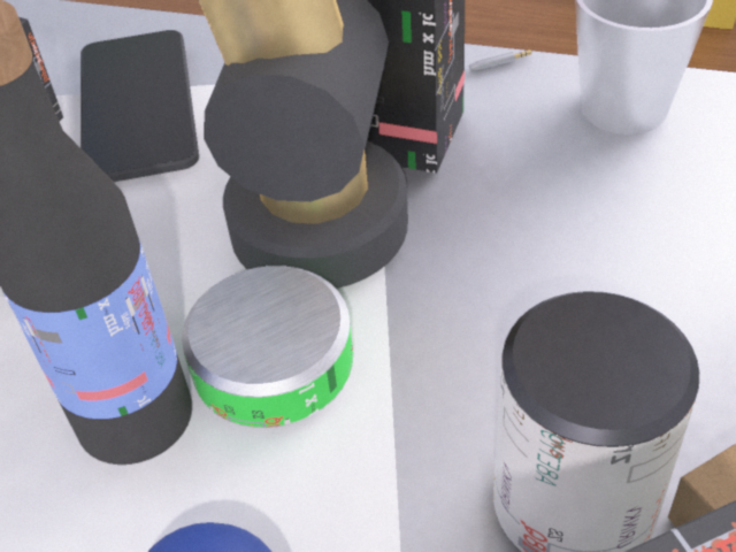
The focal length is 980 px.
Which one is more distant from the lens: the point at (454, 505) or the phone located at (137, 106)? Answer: phone located at (137, 106)
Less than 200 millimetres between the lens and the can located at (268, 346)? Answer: No
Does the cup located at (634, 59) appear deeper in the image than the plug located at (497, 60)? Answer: No
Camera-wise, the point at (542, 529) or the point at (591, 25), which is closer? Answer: point at (542, 529)
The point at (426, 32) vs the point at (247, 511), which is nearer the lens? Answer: point at (247, 511)
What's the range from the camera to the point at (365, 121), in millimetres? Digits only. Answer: 476
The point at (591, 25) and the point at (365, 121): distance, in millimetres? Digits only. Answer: 180
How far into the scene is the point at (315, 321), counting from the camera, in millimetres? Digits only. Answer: 488
